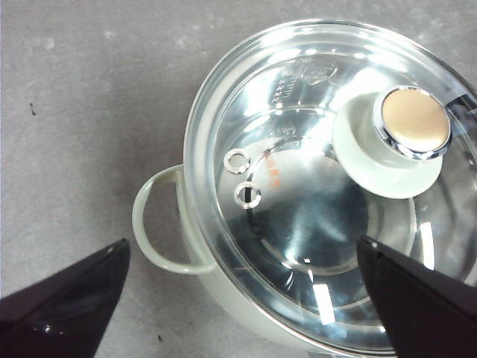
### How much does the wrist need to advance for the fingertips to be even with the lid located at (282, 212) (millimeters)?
~181 mm

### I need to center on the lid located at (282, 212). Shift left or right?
right

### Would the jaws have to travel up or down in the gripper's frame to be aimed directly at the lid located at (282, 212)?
down

